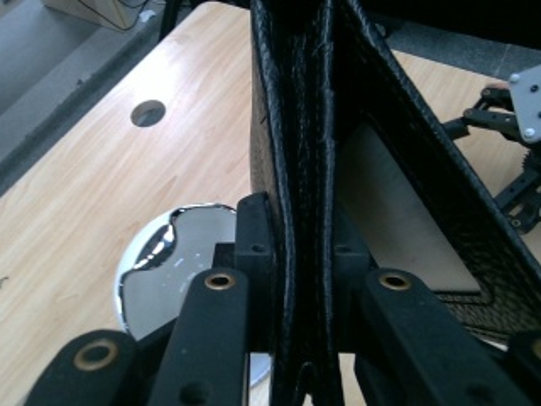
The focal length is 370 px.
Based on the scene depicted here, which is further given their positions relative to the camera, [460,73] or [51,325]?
[460,73]

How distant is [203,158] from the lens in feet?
1.47

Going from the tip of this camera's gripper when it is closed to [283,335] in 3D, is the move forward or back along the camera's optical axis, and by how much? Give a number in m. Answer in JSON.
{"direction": "back", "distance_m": 0.038}

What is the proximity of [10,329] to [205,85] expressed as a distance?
0.38 metres

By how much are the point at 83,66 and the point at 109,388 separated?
1.61 metres

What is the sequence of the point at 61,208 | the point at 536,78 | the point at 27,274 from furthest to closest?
the point at 61,208, the point at 27,274, the point at 536,78

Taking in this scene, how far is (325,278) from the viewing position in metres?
0.08

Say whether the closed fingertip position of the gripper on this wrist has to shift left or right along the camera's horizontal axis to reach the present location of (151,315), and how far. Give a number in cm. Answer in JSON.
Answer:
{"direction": "left", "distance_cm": 10.1}

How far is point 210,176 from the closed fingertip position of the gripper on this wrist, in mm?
331

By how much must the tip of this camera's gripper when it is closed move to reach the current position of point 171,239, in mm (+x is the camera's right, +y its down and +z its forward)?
(-78, 20, 160)

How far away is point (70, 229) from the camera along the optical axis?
0.41m

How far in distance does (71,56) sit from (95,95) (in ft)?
0.67

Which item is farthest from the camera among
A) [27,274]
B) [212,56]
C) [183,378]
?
[212,56]

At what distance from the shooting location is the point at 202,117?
481 millimetres

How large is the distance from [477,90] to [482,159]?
0.11m

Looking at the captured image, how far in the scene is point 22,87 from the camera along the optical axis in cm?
135.7

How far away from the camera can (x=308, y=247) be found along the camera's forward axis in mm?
82

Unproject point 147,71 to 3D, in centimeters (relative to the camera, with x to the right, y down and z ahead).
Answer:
(-18.3, -19.5, 53.6)

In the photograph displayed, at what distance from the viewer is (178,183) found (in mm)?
433

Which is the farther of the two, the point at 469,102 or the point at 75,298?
the point at 469,102

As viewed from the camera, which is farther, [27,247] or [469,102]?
[469,102]

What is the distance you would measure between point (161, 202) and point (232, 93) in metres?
0.18

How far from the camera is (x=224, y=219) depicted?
311 mm

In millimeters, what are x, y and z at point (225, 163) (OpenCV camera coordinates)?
(-55, -48, 442)

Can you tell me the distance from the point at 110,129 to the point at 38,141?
38.98 inches

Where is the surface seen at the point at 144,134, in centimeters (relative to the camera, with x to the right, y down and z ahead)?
(-16.7, -9.1, 47.6)

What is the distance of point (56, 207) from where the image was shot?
0.43 m
